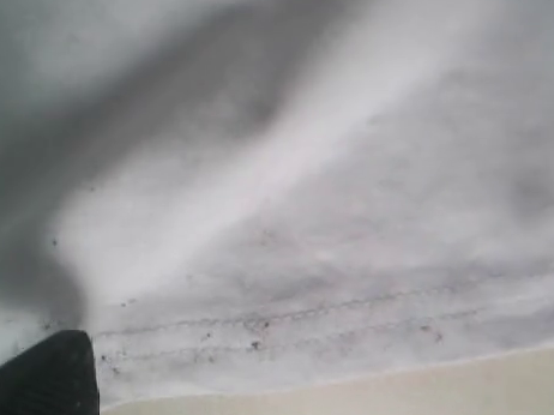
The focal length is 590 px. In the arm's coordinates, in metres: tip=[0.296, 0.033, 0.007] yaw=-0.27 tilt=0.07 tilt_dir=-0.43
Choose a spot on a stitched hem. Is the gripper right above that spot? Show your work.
Stitched hem: at (367, 307)
Spot straight below the gripper: (317, 297)
Error right in the picture ≈ 0.012 m
Error up in the picture ≈ -0.003 m
Picture right, in the arm's axes = (cos(yaw), sin(yaw)) = (cos(-0.27), sin(-0.27)) = (0.964, -0.267)
Picture up, in the arm's axes = (-sin(yaw), cos(yaw)) = (0.267, 0.964)
Move = error right × picture right + error up × picture up = 0.012 × (0.964, -0.267) + (-0.003) × (0.267, 0.964) = (0.011, -0.006) m
New position = tip + move = (0.296, 0.033) + (0.011, -0.006) = (0.307, 0.027) m
Length of the move = √(0.011² + (-0.006)²) = 0.013 m
Lined up (within 0.02 m)? 0.013 < 0.02, so yes
